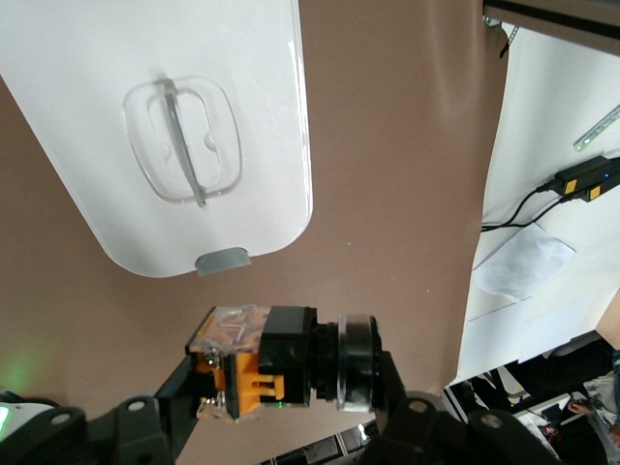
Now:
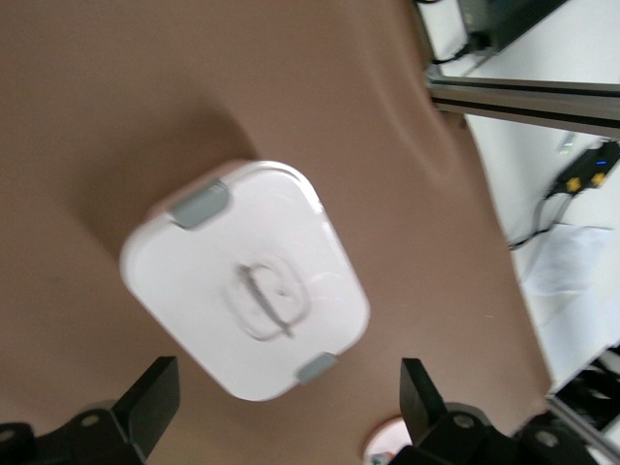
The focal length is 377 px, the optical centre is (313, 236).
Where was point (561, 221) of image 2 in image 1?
[537, 222]
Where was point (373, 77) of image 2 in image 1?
out of view
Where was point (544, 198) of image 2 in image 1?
[536, 190]
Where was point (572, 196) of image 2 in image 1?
[561, 200]
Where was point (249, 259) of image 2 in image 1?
[178, 71]
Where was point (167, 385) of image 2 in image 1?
on the gripper
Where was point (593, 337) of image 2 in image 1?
[507, 349]
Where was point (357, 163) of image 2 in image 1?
[365, 43]
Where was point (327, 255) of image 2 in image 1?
[287, 119]
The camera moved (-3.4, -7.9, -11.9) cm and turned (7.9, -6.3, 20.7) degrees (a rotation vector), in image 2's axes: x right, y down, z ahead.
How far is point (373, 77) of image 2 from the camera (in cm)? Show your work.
Same point in image 1: out of view, so can't triangulate
Depth by eye ≈ 58.6 cm
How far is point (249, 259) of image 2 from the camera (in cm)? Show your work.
Same point in image 1: (178, 71)
Lens distortion: small
Without the rotation = (178, 71) rotated by (-7.9, 6.3, -20.7) degrees = (190, 179)
Shift in y = 179 − 259 = -80 px
Pixels from centre = 179 − 236 = -57 px
Depth = (focal length × move down − pixels from centre × move ahead) / shift = (377 × (-7.9) − (-57) × (-11.9)) / (-80) = (-2978.3 − 678.3) / (-80) = -3656.6 / (-80) = 45.7 cm
